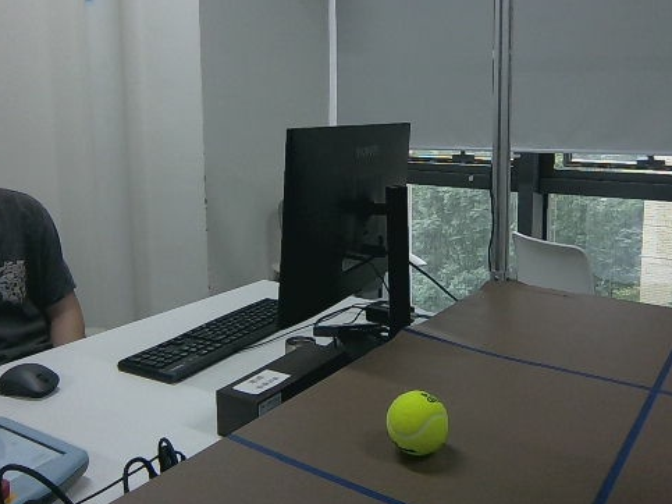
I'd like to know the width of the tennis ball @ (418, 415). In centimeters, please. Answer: About 6.5 cm, judging by the image.
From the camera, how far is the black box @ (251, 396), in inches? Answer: The camera is 37.0 in from the black box @ (251, 396).
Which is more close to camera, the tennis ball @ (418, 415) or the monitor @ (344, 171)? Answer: The tennis ball sits closer.
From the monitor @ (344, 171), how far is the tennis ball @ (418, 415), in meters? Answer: Around 0.537 m, point to point.
